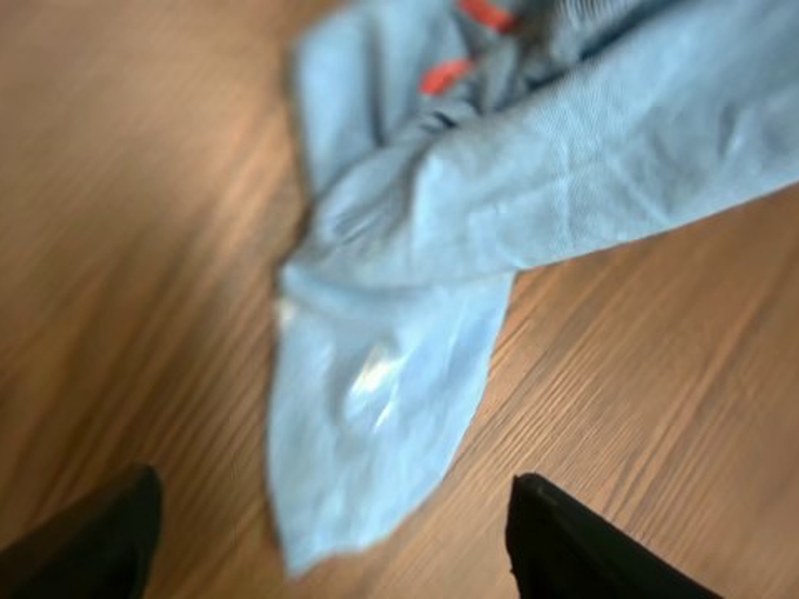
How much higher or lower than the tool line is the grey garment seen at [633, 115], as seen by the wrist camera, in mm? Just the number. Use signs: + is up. 49
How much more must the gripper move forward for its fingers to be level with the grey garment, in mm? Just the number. 120
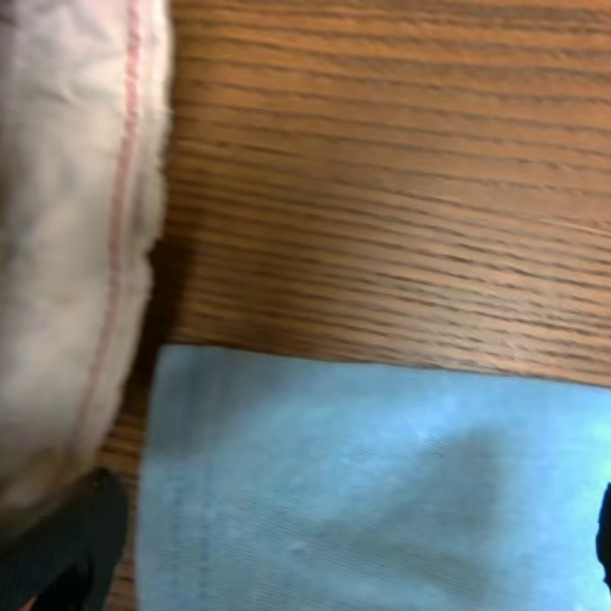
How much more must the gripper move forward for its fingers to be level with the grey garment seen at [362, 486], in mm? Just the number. 31
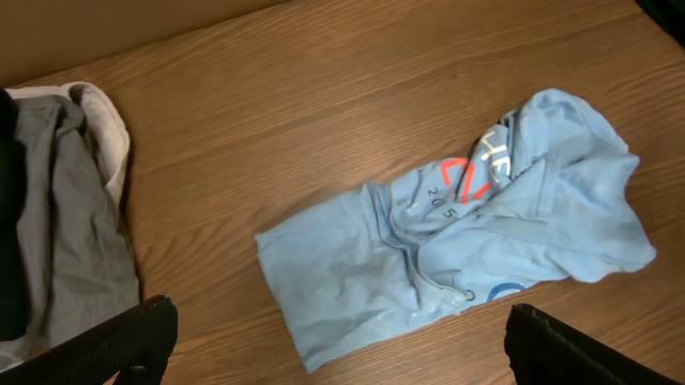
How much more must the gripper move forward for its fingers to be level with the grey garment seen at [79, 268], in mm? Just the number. 209
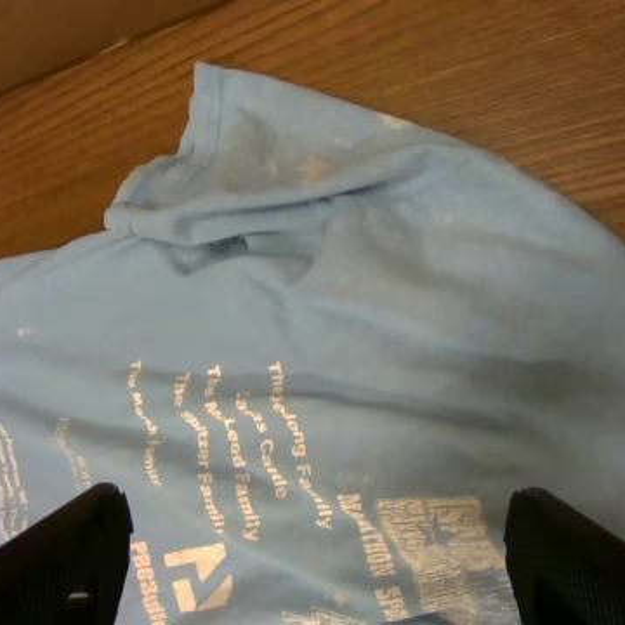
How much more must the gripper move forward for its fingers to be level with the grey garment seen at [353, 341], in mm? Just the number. 201
